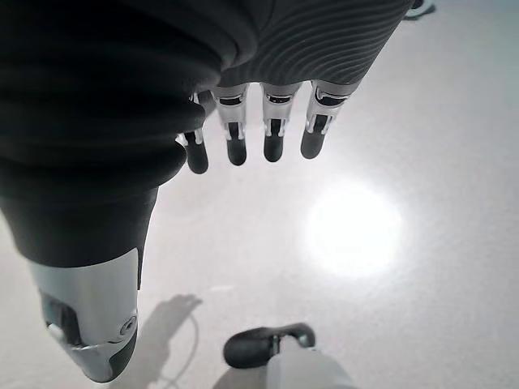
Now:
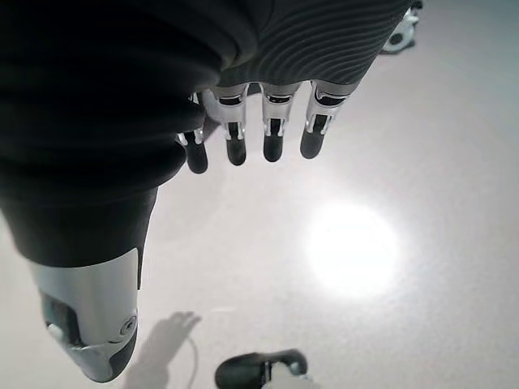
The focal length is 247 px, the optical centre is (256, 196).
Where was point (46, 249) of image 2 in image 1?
on the gripper
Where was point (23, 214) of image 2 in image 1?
on the gripper
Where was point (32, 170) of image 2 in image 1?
on the gripper
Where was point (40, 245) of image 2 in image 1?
on the gripper
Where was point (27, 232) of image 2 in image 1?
on the gripper
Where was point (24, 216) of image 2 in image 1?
on the gripper
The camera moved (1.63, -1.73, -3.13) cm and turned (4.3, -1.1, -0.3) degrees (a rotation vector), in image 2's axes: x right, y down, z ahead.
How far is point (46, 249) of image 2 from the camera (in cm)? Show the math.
Same point in image 1: it moves with the camera, so can't triangulate
Estimated depth: about 5.1 cm
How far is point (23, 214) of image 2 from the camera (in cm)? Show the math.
Same point in image 1: it moves with the camera, so can't triangulate
Estimated depth: about 4.7 cm
